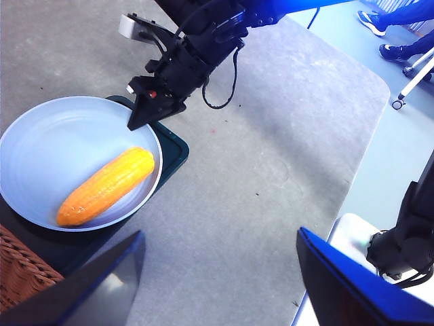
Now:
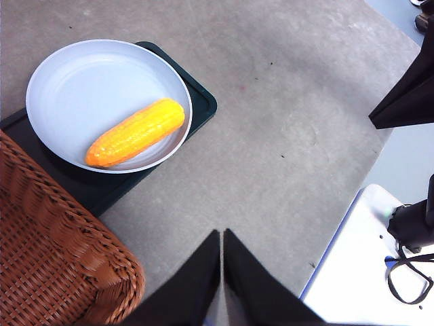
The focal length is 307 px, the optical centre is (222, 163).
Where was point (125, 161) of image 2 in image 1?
[97, 216]
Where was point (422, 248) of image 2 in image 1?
[403, 274]
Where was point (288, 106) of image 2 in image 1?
[259, 144]
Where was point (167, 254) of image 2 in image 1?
[145, 308]
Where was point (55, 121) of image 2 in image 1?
[25, 182]
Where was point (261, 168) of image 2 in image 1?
[236, 208]
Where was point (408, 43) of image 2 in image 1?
[368, 75]
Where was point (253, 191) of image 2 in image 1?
[230, 232]
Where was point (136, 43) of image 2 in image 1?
[107, 97]
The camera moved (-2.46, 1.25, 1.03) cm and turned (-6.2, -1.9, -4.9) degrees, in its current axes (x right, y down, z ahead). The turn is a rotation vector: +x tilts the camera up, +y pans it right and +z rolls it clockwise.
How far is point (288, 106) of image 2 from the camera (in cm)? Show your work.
Same point in image 1: (259, 144)
Lens distortion: small
Corrected for the turn = (259, 144) rotated by (6.2, 1.9, 4.9) degrees = (273, 114)
Shift in x = 273 - 288 = -15 px
Pixels from centre = 273 - 222 = 51 px
Depth = (focal length · move right - pixels from centre · move ahead) / shift = (307 · (-2.46) - 51 · 1.03) / (-15) = (-755.22 - 52.53) / (-15) = -807.75 / (-15) = 53.9 cm
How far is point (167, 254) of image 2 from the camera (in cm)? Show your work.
Same point in image 1: (145, 308)
Lens distortion: small
Corrected for the turn = (145, 308) rotated by (6.2, 1.9, 4.9) degrees = (149, 262)
Shift in x = 149 - 167 = -18 px
Pixels from centre = 149 - 222 = -73 px
Depth = (focal length · move right - pixels from centre · move ahead) / shift = (307 · (-2.46) - (-73) · 1.03) / (-18) = (-755.22 - (-75.19)) / (-18) = -680.03 / (-18) = 37.8 cm
